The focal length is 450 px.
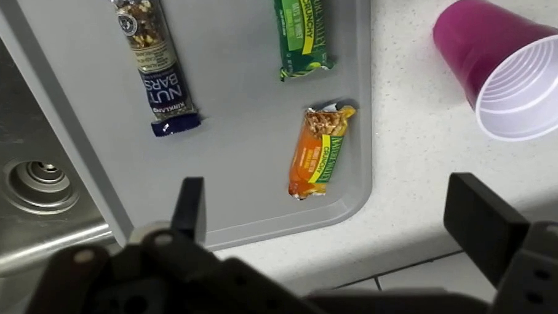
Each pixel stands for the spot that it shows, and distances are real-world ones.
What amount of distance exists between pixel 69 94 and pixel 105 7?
9.4 centimetres

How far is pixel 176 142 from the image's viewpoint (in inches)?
18.11

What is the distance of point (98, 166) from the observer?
456mm

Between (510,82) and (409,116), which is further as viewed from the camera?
(409,116)

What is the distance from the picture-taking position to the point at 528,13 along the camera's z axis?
44.0cm

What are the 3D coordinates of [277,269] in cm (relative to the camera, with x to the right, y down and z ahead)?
(-0.3, 15.6, 63.4)

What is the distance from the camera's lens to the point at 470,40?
0.372 m

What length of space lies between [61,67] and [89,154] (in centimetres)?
9.6

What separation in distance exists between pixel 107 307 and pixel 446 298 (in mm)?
74

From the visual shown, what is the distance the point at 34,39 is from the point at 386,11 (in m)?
0.311

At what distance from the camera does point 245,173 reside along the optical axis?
0.505 m

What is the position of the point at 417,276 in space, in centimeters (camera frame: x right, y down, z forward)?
(19.4, 16.9, 66.1)

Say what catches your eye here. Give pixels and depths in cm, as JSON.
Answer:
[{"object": "orange bar", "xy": [320, 154], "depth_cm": 47.1}]

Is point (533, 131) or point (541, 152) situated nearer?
point (533, 131)

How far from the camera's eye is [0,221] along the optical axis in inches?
26.40

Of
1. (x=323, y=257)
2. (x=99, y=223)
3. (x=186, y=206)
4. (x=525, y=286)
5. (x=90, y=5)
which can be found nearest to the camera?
(x=525, y=286)

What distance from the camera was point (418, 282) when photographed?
0.653 m

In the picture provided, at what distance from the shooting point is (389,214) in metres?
0.595
